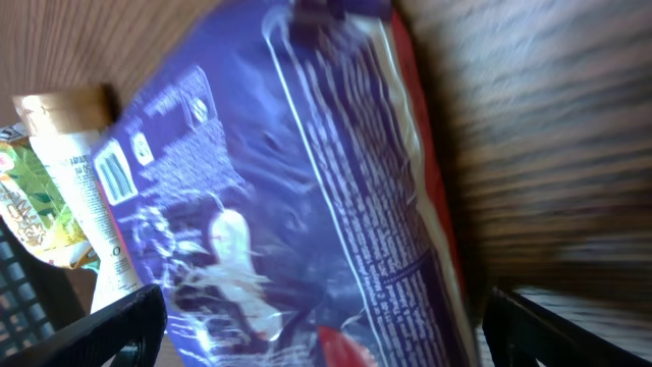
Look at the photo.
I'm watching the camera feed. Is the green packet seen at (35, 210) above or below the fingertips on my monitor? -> above
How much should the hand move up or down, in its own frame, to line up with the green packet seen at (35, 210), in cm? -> down: 7.1
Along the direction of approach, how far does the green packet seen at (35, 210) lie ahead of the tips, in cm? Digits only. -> 17.7
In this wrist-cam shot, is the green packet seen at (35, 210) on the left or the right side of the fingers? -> left
